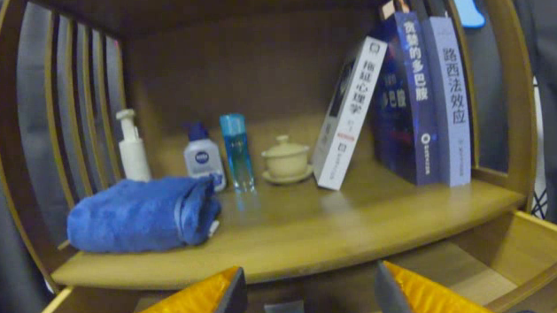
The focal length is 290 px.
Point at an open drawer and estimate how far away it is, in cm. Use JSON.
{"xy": [534, 254], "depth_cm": 23.2}
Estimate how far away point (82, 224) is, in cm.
23.6
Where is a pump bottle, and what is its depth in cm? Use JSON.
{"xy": [132, 148], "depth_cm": 40.9}
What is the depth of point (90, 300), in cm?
22.0
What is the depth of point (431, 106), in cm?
35.2
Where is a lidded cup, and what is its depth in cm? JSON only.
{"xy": [286, 160], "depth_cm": 46.1}
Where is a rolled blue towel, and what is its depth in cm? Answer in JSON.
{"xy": [143, 214], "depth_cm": 25.2}
